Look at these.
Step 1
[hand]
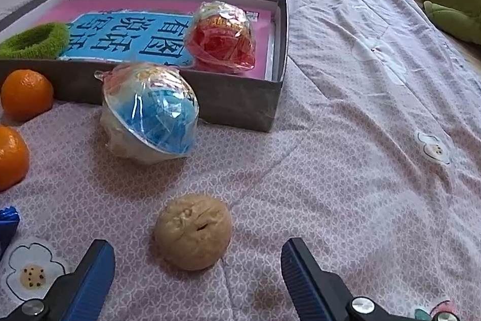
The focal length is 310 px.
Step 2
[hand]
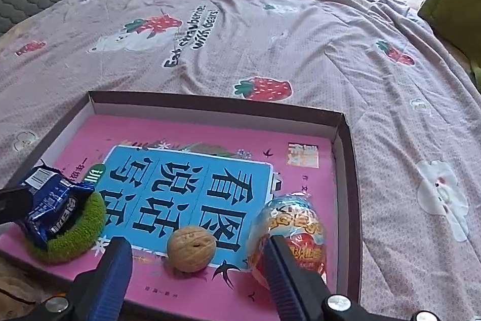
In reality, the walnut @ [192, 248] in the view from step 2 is 3.3 cm wide.
